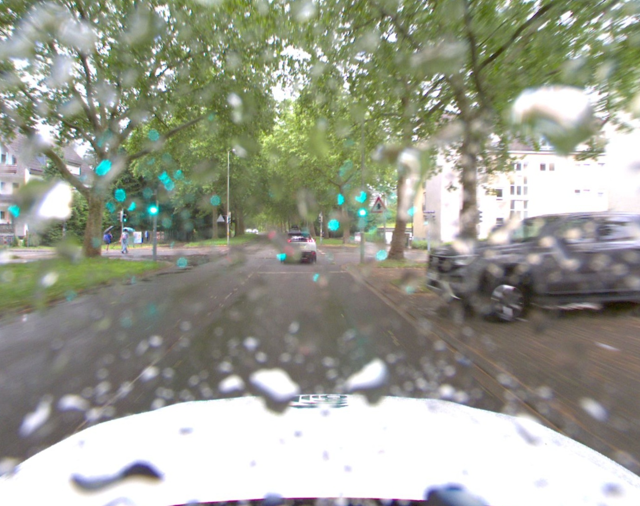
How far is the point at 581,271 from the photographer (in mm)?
7558

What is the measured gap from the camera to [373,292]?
436 inches

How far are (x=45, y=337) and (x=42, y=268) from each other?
34.3ft

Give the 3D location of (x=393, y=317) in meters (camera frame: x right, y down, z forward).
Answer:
(1.29, 1.09, 8.04)

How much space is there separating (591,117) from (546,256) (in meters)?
9.02

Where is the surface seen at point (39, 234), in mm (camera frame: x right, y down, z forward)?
(-25782, -1674, 40233)

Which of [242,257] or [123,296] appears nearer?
[123,296]

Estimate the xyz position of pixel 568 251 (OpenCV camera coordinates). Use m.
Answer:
(4.09, -0.04, 7.58)

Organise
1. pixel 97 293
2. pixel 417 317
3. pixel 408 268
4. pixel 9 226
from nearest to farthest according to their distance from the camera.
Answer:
pixel 417 317
pixel 97 293
pixel 408 268
pixel 9 226

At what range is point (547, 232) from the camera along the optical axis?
7.68 meters

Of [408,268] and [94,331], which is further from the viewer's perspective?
[408,268]

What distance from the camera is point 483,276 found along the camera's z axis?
7848mm

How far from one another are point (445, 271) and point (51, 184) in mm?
42687

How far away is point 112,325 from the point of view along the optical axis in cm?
733

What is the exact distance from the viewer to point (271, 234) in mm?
21193

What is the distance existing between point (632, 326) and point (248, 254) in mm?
23332

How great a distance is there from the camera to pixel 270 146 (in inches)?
1529

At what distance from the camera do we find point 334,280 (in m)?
13.8

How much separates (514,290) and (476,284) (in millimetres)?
707

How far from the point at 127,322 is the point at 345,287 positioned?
19.2 ft

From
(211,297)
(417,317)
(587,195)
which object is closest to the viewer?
(417,317)

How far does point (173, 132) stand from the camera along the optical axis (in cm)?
2274
